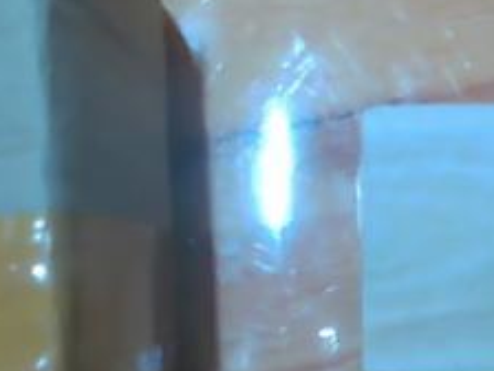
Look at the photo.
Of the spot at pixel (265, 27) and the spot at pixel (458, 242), the spot at pixel (458, 242) is higher.
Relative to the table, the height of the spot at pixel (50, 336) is 11 cm.
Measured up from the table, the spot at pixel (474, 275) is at 6 cm.
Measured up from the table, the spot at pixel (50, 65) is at 11 cm.
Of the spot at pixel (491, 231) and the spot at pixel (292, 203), the spot at pixel (491, 231) is higher.
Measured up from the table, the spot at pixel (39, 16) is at 11 cm.
